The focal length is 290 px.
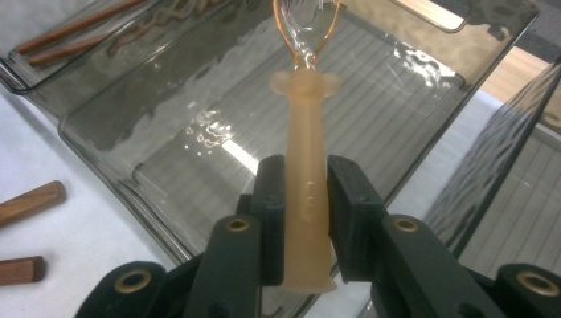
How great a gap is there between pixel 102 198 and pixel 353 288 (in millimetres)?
190

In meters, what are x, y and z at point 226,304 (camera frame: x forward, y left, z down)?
(0.048, 0.009, 0.024)

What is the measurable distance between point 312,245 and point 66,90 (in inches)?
6.93

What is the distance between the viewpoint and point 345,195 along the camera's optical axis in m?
0.077

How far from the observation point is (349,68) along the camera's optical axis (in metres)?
0.258

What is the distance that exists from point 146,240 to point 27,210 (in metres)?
0.085

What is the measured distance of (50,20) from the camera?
272 mm

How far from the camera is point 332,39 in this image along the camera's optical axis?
0.888ft

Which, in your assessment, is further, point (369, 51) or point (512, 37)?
point (369, 51)

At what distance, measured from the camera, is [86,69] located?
172 millimetres

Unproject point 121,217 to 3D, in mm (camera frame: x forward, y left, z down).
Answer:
(206, 114, 42)

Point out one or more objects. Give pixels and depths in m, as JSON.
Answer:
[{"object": "translucent peach plastic spoon", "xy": [306, 131], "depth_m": 0.088}]

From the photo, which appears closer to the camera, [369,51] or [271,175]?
[271,175]

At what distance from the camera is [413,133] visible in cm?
23.1

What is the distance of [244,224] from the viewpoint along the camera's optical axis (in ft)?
0.231

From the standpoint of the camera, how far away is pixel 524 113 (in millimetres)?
167

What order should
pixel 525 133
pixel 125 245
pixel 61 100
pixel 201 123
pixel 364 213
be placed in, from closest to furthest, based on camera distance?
pixel 364 213, pixel 525 133, pixel 61 100, pixel 125 245, pixel 201 123

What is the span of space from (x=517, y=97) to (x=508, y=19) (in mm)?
55
